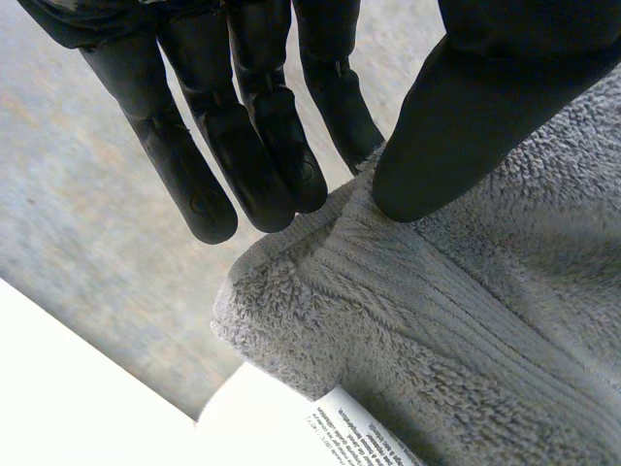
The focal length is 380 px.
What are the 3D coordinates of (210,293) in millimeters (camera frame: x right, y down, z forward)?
(-191, 108, 718)

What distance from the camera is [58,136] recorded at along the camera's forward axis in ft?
2.029

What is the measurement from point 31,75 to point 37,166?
143 millimetres

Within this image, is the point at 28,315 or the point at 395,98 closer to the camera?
the point at 28,315

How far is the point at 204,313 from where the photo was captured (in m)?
0.721

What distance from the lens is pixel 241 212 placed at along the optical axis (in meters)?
0.712

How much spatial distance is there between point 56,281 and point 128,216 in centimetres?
16.1

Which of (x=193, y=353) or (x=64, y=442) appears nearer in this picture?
(x=64, y=442)

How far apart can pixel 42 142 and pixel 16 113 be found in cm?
5.5

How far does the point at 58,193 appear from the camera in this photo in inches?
24.80

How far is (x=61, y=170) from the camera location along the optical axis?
2.055 feet

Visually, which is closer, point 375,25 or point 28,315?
point 28,315

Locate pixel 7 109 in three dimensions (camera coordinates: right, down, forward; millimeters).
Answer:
(-480, -201, 596)

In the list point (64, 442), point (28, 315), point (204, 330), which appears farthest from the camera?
point (204, 330)

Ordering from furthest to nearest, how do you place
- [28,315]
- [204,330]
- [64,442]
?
[204,330] > [28,315] > [64,442]

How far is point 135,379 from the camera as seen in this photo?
0.687m

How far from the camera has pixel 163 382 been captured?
2.354ft

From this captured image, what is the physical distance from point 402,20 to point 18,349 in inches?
33.98

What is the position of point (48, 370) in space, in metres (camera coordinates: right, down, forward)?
(-0.383, 0.195, 0.549)

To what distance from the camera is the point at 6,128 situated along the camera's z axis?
1.965 ft

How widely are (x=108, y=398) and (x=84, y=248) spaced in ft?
0.827

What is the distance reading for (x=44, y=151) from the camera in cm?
61.6

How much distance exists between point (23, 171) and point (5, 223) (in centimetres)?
9.1
